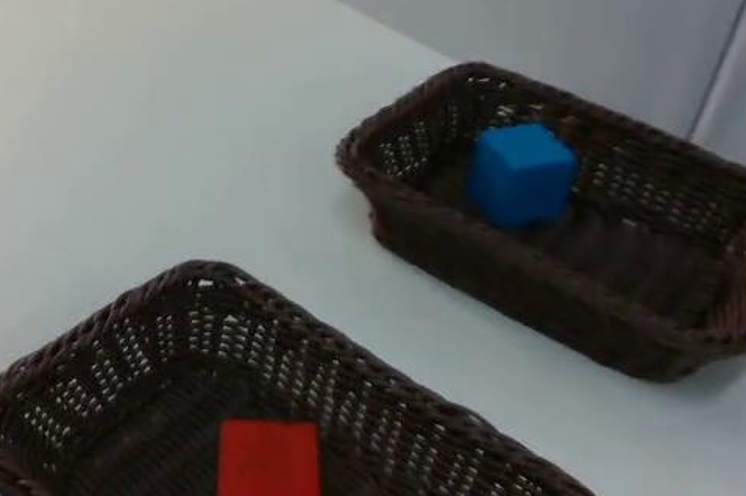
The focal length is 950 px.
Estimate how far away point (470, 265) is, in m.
0.623
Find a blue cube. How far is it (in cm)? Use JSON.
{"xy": [522, 177], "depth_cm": 64.5}
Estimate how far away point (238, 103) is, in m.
0.821
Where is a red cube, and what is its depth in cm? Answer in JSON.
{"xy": [269, 457], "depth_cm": 46.9}
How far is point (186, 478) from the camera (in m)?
0.519
